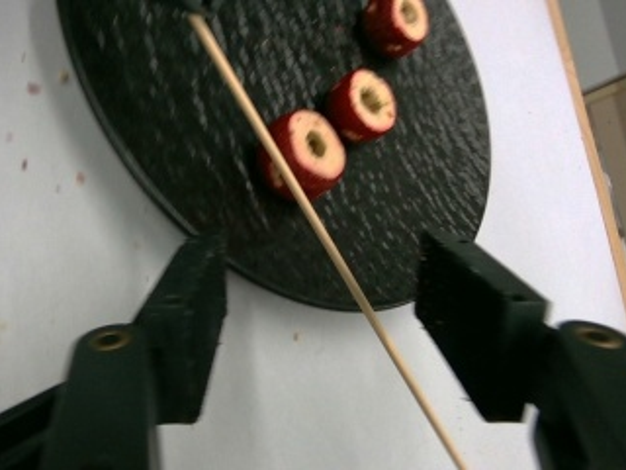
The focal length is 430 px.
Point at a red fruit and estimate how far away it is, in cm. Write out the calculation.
Location: (388, 24)
Opposite edges: (364, 29), (427, 29)
Apparent size = 427 - 364 = 63 px
True size ≈ 3.0 cm
Depth = focal length × true size / apparent size = 430 × 3.0 / 63 = 20.5 cm
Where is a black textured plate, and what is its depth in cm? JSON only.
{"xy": [413, 187], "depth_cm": 19.7}
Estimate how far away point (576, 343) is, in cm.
6.3
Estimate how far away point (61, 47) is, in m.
0.134
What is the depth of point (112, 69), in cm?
12.1
